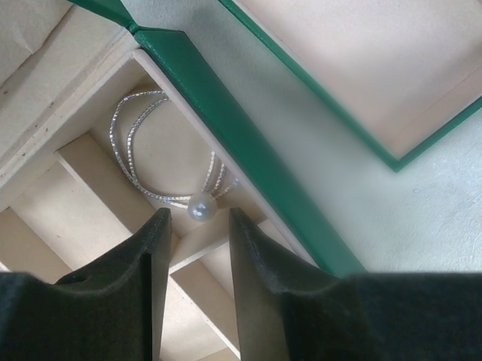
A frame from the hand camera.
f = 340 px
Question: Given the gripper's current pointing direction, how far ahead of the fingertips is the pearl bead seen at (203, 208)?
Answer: around 1.6 cm

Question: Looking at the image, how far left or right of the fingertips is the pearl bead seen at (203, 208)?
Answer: 0.2 cm right

